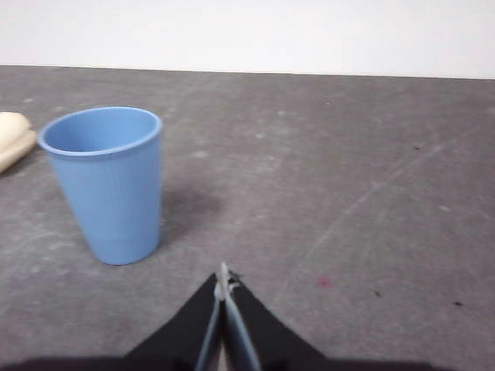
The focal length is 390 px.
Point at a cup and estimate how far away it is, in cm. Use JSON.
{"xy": [109, 182], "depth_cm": 25.6}
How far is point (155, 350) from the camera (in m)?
0.081
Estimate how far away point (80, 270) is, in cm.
31.3
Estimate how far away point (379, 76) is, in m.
0.679
